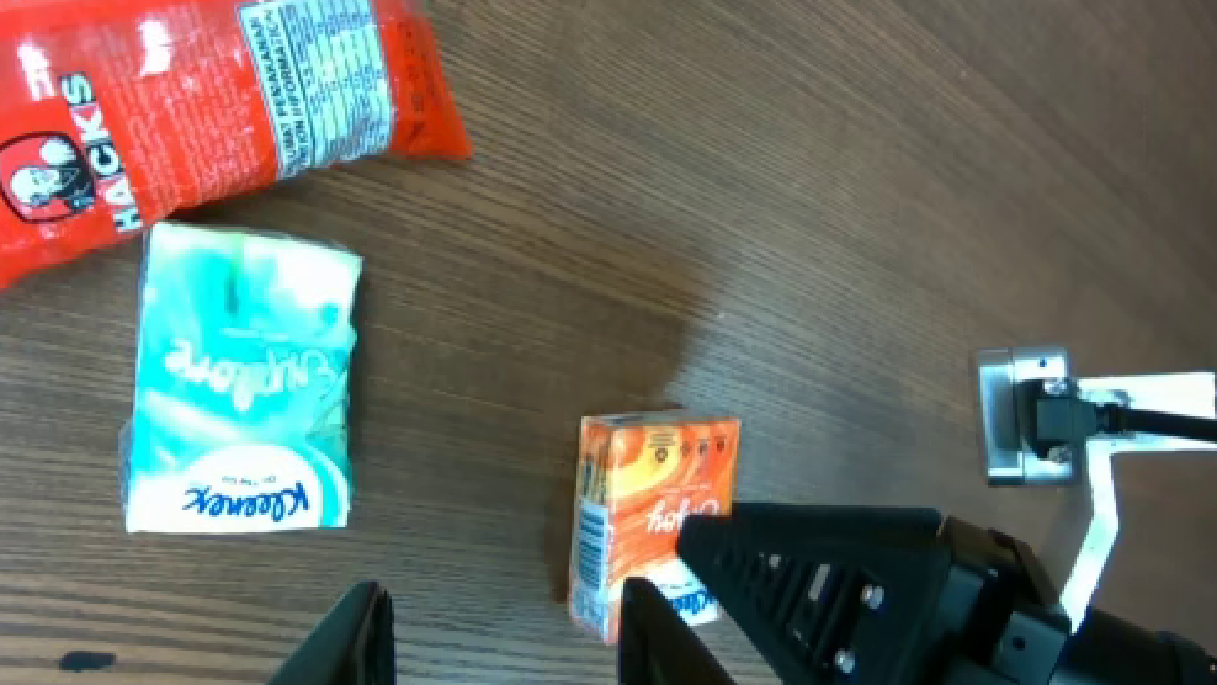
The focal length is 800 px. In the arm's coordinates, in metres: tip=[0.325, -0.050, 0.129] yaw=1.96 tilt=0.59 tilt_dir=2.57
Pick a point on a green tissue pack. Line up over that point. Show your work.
Green tissue pack: pixel (242, 375)
Going straight down, the gripper lands at: (278, 424)
Gap right in the picture ≈ -0.008 m
Gap up in the picture ≈ 0.013 m
Picture right, in the arm's axes = (cos(yaw), sin(yaw)) = (cos(1.96), sin(1.96)) = (-0.379, 0.925)
Picture up, in the arm's axes = (-sin(yaw), cos(yaw)) = (-0.925, -0.379)
Move = gap right · picture right + gap up · picture up = -0.008 · (-0.379, 0.925) + 0.013 · (-0.925, -0.379) = (-0.009, -0.012) m
Target = tip + move = (0.325, -0.050) + (-0.009, -0.012) = (0.316, -0.062) m
Length of the move = √((-0.009)² + (-0.012)²) = 0.015 m
Lined up already (within 0.02 m)? 0.015 < 0.02, so yes
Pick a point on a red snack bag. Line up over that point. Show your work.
Red snack bag: pixel (87, 65)
Going straight down, the gripper lands at: (278, 424)
Gap right in the picture ≈ -0.038 m
Gap up in the picture ≈ 0.079 m
Picture right, in the arm's axes = (cos(yaw), sin(yaw)) = (cos(1.96), sin(1.96)) = (-0.379, 0.925)
Picture up, in the arm's axes = (-sin(yaw), cos(yaw)) = (-0.925, -0.379)
Move = gap right · picture right + gap up · picture up = -0.038 · (-0.379, 0.925) + 0.079 · (-0.925, -0.379) = (-0.059, -0.065) m
Target = tip + move = (0.325, -0.050) + (-0.059, -0.065) = (0.266, -0.115) m
Length of the move = √((-0.059)² + (-0.065)²) = 0.088 m
Lined up already (within 0.02 m)? 0.088 ≥ 0.02, so no
